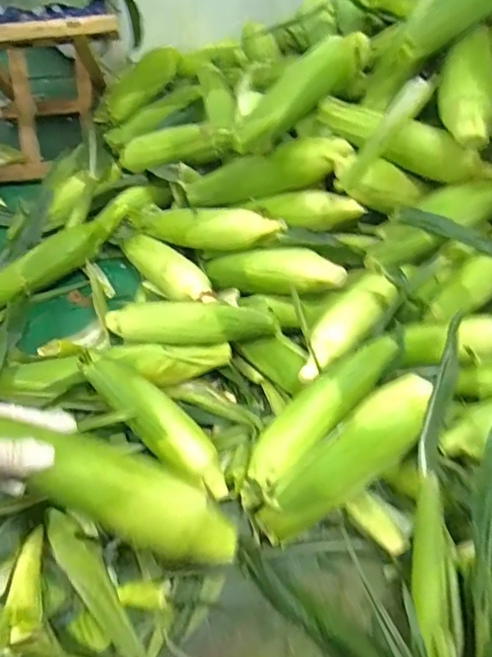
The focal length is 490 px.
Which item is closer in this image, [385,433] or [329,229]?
[385,433]

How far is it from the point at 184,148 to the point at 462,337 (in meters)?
0.475

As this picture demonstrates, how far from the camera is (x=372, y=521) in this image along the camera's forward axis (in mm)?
489

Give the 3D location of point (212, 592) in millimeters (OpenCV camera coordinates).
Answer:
(-32, 254, 477)

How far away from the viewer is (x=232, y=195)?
27.25 inches

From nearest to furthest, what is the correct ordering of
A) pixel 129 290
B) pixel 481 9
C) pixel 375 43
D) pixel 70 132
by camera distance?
1. pixel 481 9
2. pixel 375 43
3. pixel 129 290
4. pixel 70 132

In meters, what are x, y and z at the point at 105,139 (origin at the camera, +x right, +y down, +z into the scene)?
(-0.229, -0.308, 0.807)

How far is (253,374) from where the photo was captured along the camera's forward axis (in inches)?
24.40

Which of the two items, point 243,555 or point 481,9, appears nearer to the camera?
point 243,555

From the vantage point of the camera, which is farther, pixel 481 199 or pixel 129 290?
pixel 129 290

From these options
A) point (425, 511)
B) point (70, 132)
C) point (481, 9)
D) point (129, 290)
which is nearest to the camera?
point (425, 511)

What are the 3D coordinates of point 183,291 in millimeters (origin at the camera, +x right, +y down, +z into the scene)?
(-83, -49, 656)

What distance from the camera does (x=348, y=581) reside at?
48.0cm

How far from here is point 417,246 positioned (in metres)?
0.605

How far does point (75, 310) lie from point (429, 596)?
571 mm

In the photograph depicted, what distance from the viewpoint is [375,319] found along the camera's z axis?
0.579 m

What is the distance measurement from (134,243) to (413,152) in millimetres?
392

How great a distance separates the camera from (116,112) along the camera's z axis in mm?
819

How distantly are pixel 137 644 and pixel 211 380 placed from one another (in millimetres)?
294

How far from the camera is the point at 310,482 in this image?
0.490 metres

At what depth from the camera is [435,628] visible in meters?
0.405

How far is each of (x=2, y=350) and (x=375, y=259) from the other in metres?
0.481

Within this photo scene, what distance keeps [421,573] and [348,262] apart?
36.5 centimetres
